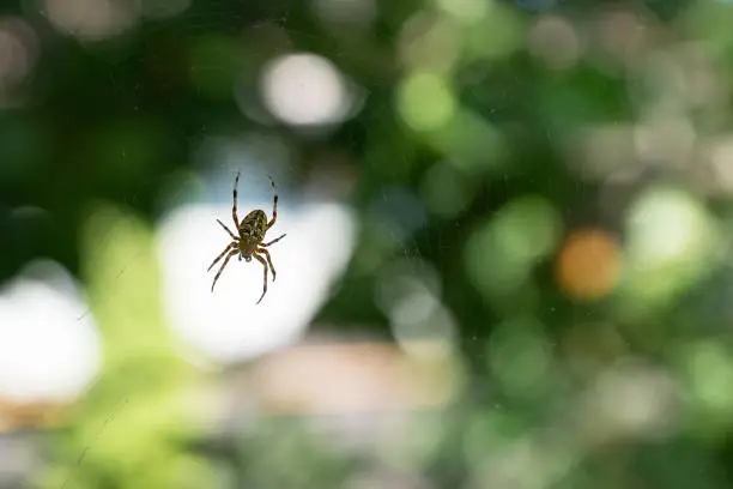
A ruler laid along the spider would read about 3.0 centimetres.
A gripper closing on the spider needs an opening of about 1.6 centimetres.
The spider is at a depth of 32.9 centimetres.
